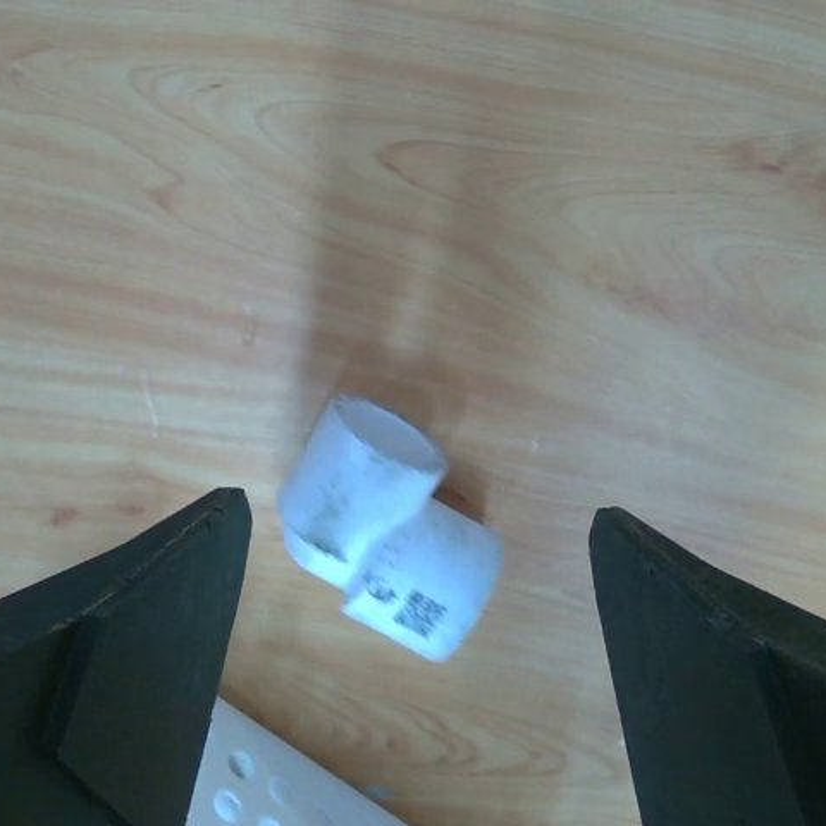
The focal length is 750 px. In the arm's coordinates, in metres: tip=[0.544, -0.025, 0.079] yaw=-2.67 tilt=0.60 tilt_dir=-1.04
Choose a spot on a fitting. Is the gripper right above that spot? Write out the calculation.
Fitting: at (389, 527)
Where the gripper would land: (423, 468)
Gap right in the image ≈ -0.008 m
Gap up in the image ≈ -0.013 m
Image right, in the arm's axes = (cos(yaw), sin(yaw)) = (cos(-2.67), sin(-2.67)) = (-0.891, -0.454)
Image up, in the arm's axes = (-sin(yaw), cos(yaw)) = (0.454, -0.891)
Move = gap right * image right + gap up * image up = -0.008 * (-0.891, -0.454) + (-0.013) * (0.454, -0.891) = (0.001, 0.015) m
Target = tip + move = (0.544, -0.025) + (0.001, 0.015) = (0.545, -0.010) m
Length of the move = sqrt(0.001^2 + 0.015^2) = 0.015 m
Lined up (within 0.02 m)? 0.015 < 0.02, so yes
